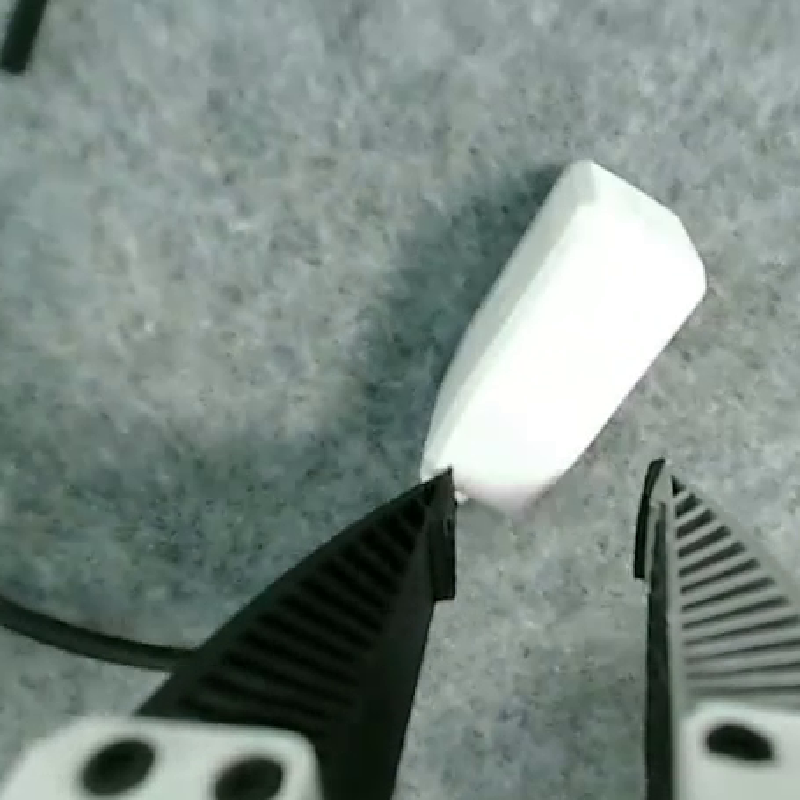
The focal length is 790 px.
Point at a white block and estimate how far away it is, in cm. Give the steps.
Location: (560, 340)
Edge pixels: (468, 498), (653, 201)
Size in the image = √((653 - 468)² + (498 - 201)²) = 350 px
Actual size ≈ 5.6 cm
Depth = focal length × actual size / size in the image = 790 × 5.6 / 350 = 12.6 cm
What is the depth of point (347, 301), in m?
0.13
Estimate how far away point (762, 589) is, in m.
0.10
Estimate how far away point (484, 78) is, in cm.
11.9
